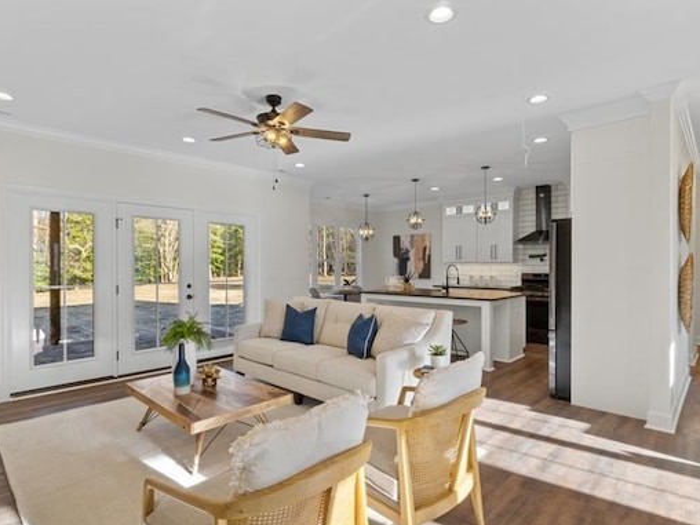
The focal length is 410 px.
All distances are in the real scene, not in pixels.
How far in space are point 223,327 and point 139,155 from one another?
101 inches

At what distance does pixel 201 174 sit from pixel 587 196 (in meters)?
4.72

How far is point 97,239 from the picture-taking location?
479 cm

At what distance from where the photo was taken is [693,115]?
3976 millimetres

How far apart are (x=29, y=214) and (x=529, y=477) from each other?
17.2 feet

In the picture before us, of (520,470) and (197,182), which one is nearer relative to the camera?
(520,470)

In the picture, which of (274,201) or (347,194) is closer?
(274,201)

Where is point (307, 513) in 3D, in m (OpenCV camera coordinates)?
(-0.14, 0.82, 1.32)

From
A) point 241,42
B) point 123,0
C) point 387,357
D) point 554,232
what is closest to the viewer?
point 123,0

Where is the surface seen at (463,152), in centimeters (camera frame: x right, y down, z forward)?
(148, -143, 536)

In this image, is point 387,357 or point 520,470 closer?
point 520,470

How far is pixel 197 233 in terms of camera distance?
5.69 m

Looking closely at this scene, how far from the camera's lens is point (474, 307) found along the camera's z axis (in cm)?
586

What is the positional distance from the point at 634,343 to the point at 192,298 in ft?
16.8

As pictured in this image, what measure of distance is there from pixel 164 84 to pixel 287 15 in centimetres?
144

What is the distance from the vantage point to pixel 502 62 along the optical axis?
9.62ft

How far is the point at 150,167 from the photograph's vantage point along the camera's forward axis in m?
5.22

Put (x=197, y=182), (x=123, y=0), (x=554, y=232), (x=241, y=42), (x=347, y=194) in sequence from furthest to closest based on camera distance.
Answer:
(x=347, y=194)
(x=197, y=182)
(x=554, y=232)
(x=241, y=42)
(x=123, y=0)

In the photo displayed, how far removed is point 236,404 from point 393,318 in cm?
166

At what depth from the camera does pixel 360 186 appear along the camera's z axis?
25.2 feet

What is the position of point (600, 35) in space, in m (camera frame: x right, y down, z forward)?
(1.55, -1.41, 2.57)

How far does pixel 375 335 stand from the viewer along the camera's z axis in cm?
390

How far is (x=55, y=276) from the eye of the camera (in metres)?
4.50
